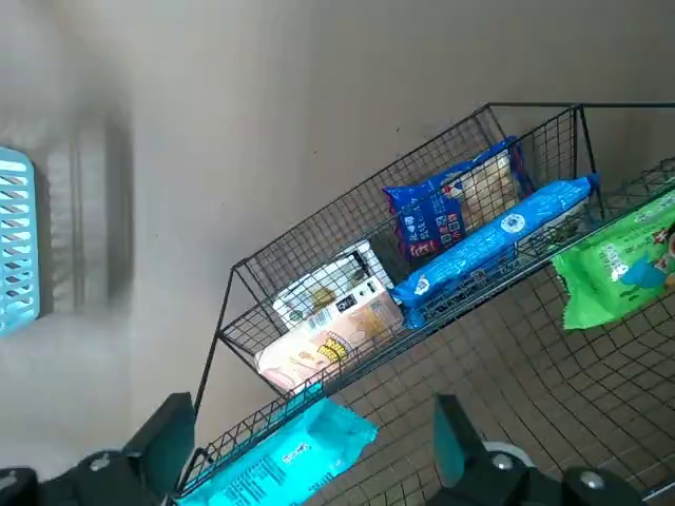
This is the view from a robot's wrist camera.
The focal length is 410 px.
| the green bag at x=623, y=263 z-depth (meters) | 0.21 |
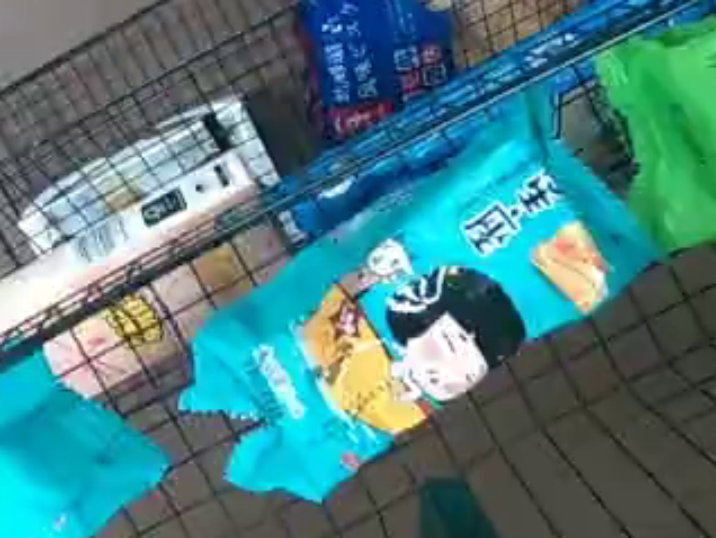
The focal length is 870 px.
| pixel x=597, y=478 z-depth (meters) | 0.66 |
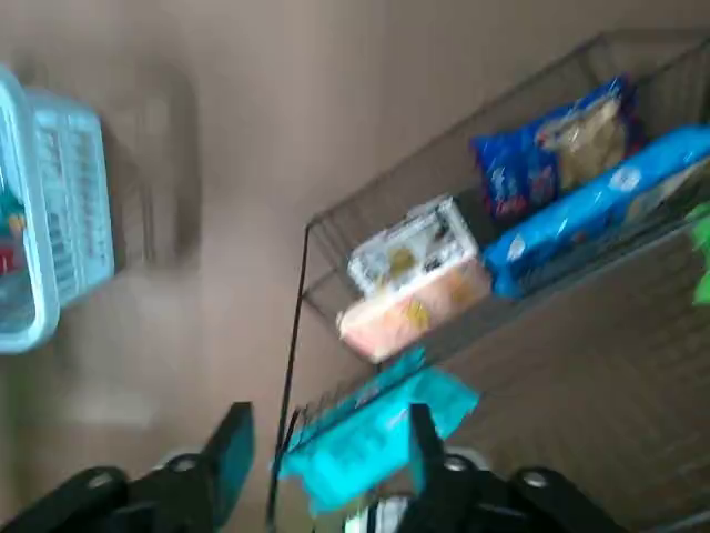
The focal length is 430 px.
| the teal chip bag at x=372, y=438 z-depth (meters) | 0.25 |
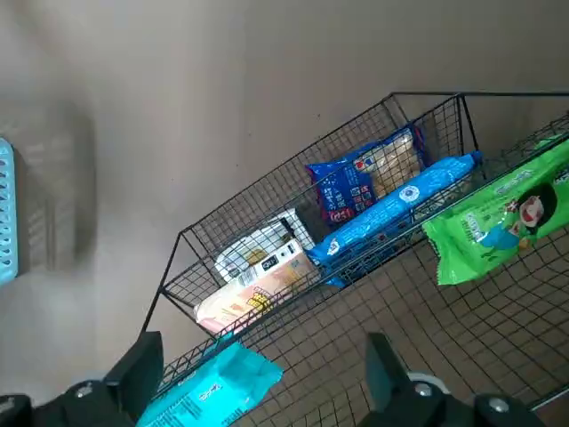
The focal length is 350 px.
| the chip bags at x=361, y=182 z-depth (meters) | 0.54 |
